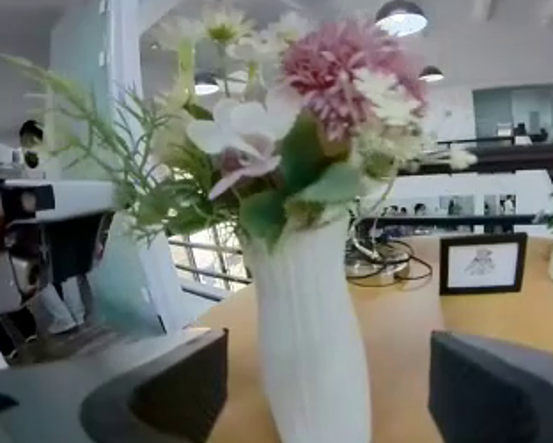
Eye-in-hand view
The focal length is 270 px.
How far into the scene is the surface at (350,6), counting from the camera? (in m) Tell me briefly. 3.311 m from the camera.
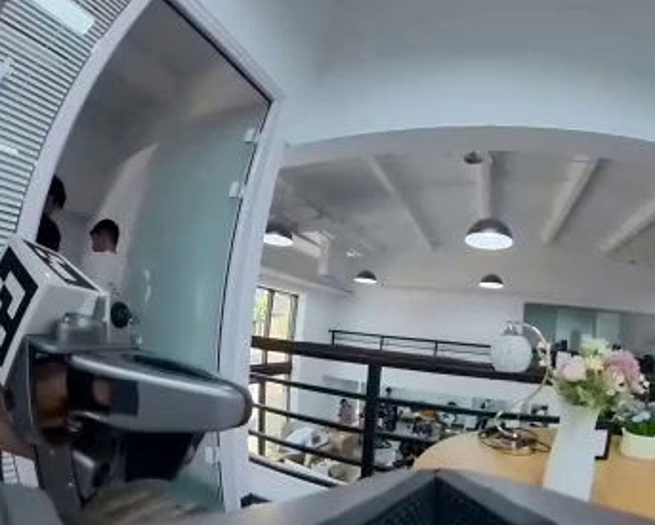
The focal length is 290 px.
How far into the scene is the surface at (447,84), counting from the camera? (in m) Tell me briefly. 1.369 m from the camera.
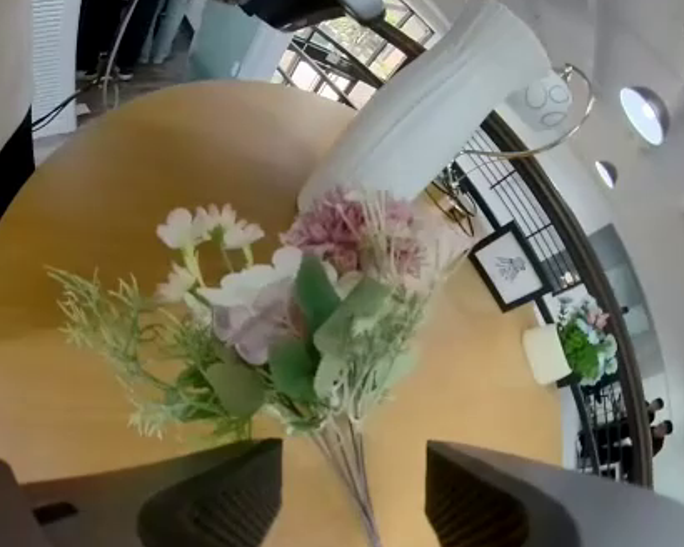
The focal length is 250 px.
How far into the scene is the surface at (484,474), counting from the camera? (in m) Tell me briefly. 0.052 m from the camera.
